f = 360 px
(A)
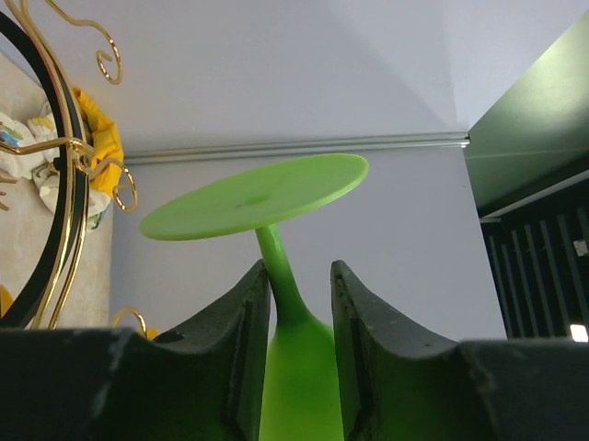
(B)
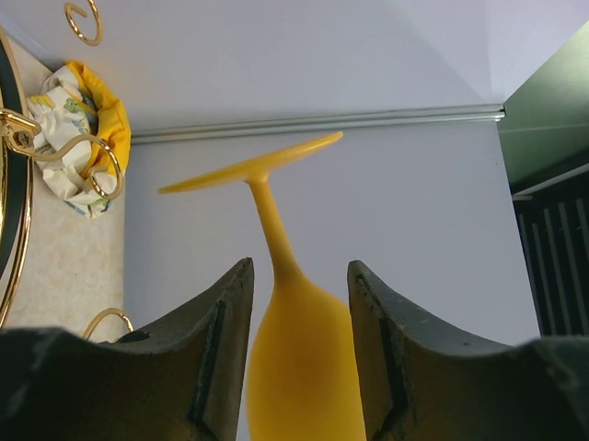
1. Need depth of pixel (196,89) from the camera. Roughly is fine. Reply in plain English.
75 cm.
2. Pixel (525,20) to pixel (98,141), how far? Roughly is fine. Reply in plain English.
About 75 cm.
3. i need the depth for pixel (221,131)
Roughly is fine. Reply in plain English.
That's 91 cm.
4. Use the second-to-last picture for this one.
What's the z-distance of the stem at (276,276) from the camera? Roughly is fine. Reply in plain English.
Roughly 13 cm from the viewpoint.
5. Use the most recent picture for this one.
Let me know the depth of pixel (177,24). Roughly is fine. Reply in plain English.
It's roughly 57 cm from the lens.
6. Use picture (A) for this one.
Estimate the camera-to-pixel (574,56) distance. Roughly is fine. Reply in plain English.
Somewhere near 98 cm.
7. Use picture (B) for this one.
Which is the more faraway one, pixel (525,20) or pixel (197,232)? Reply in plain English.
Farther: pixel (197,232)
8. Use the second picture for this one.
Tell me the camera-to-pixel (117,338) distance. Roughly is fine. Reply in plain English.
Looks like 76 cm.
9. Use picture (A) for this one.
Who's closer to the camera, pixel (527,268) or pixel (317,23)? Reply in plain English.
Pixel (317,23) is closest.
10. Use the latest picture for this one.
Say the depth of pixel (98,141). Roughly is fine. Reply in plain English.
60 cm, roughly.
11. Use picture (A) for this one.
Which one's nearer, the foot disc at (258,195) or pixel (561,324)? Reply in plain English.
It's the foot disc at (258,195).
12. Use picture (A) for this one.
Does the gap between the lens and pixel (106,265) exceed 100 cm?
no
